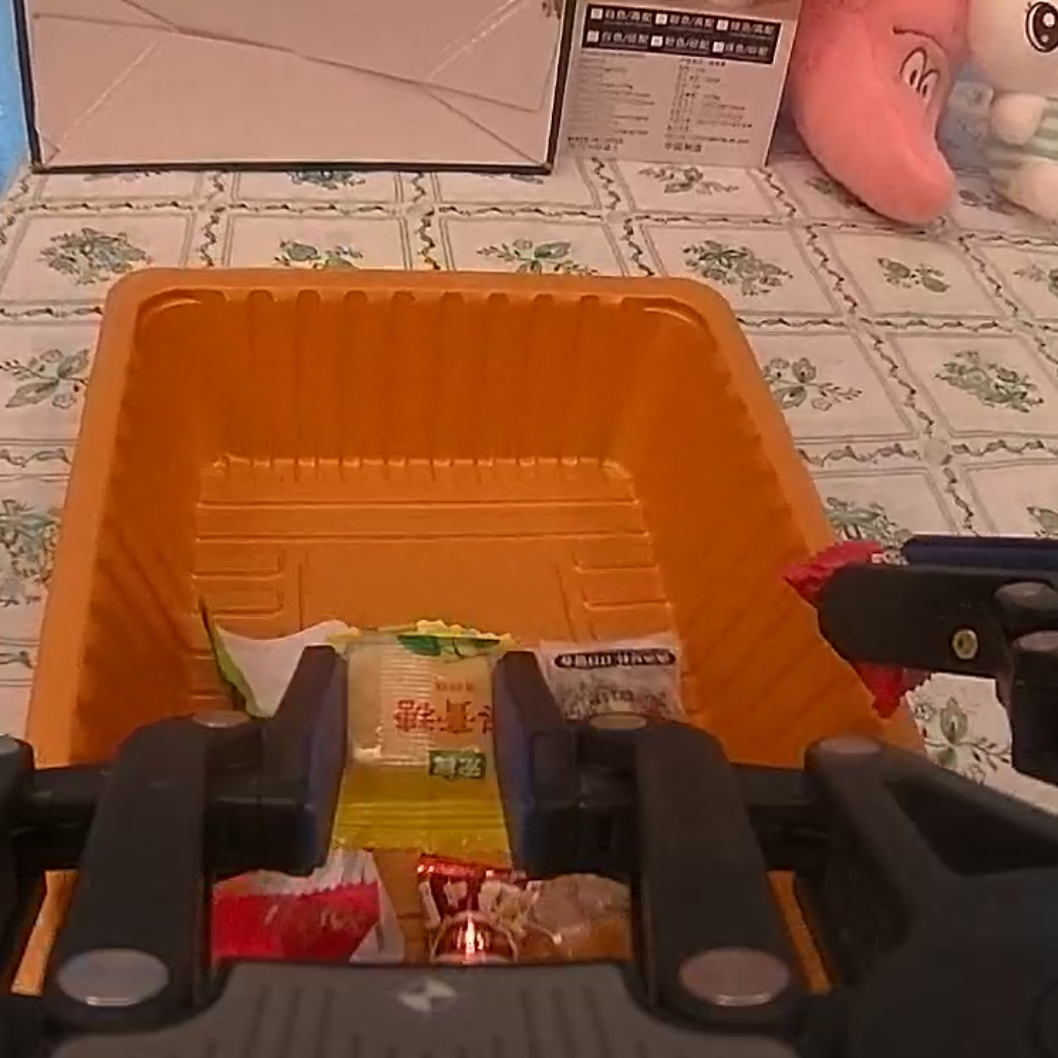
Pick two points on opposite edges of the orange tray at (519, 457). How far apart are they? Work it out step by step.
True size ≈ 21.4 cm
Opposite edges: (61, 517), (824, 517)
Size in pixels = 824 − 61 = 763 px
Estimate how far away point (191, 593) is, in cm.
33.3
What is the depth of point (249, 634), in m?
0.324
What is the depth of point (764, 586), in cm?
29.9
